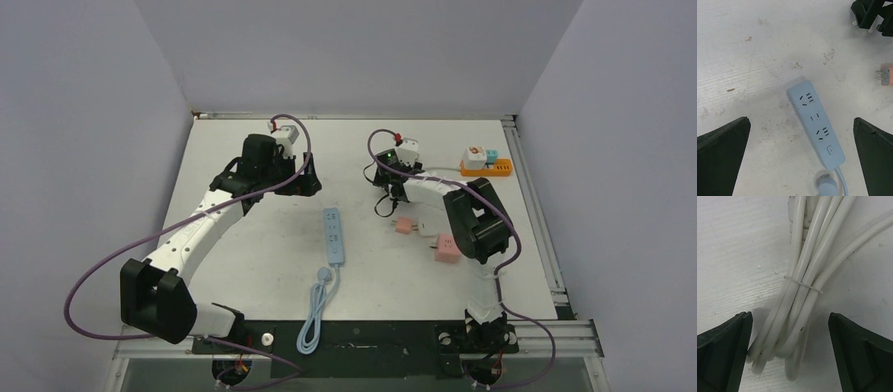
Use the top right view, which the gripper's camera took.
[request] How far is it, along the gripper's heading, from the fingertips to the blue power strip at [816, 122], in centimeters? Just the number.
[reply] 8.9
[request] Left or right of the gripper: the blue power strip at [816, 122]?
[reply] right
